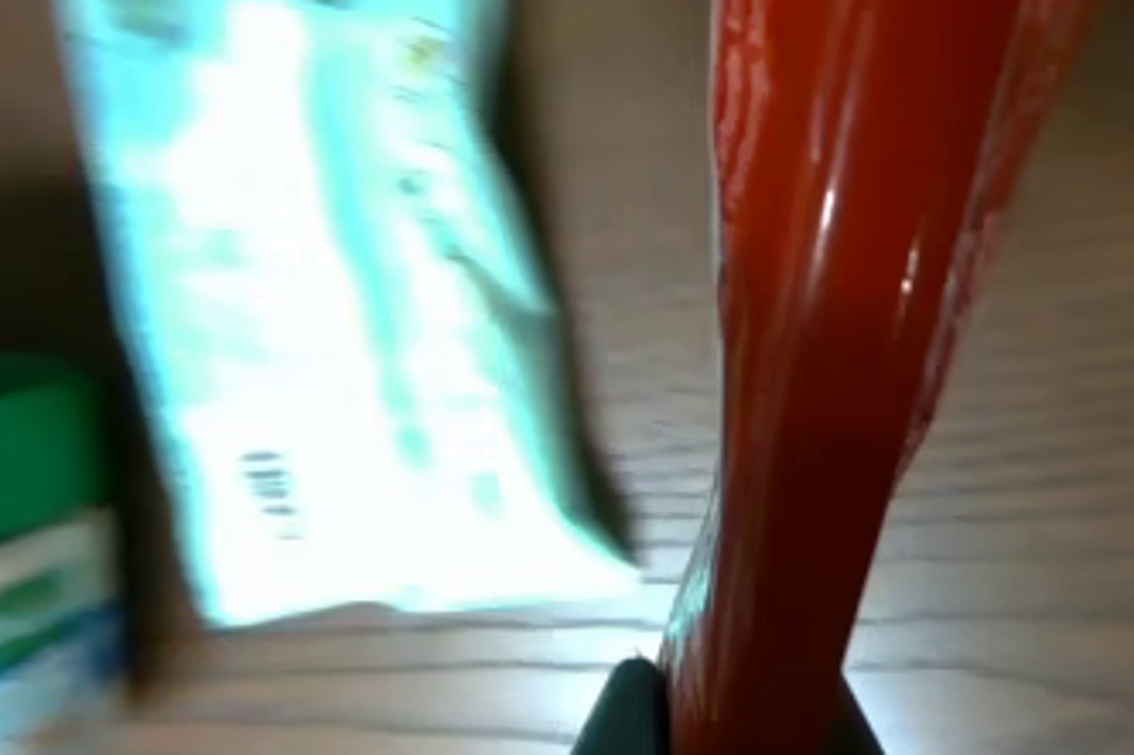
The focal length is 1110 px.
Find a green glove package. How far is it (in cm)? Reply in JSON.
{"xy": [281, 42], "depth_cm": 17.6}
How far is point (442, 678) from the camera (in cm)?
22.2
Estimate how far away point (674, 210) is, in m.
0.200
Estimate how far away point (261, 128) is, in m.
0.179
